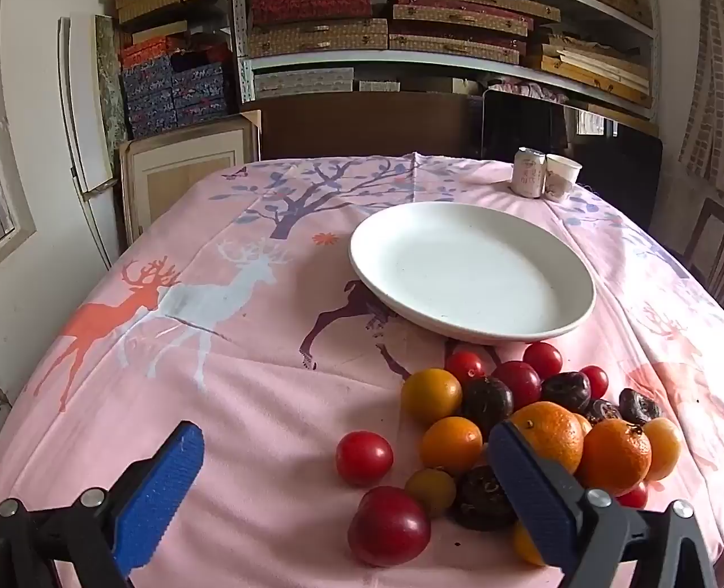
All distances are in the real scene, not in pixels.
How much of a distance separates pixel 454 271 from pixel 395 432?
0.20 metres

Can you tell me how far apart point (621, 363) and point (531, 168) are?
443mm

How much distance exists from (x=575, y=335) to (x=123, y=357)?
0.41 metres

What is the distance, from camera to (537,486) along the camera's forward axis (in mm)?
69

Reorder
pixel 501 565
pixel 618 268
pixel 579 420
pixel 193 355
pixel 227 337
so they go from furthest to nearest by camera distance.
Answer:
pixel 618 268
pixel 227 337
pixel 193 355
pixel 579 420
pixel 501 565

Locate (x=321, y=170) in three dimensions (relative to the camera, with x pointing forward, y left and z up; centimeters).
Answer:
(69.2, 8.2, 26.0)

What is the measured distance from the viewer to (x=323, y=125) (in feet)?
4.10

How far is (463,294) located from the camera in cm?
33.0

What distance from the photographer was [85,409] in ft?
0.65

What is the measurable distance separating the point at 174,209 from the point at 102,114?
114.6 centimetres

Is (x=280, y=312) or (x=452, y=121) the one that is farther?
(x=452, y=121)

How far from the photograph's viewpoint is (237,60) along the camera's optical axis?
1.10m

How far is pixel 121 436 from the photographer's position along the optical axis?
0.611ft

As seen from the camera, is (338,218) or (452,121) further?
(452,121)

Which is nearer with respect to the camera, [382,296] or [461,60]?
[382,296]

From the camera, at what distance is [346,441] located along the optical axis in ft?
0.59

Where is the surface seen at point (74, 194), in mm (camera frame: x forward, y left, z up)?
(997, 1131, 437)

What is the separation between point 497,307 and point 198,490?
11.44 inches

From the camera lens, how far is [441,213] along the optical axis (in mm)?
434

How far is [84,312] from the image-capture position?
29.5cm

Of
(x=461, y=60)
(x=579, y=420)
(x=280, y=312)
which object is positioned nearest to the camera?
(x=579, y=420)

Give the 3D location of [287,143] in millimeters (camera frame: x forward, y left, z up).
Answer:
(1271, 285, 602)

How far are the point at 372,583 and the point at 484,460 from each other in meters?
0.09
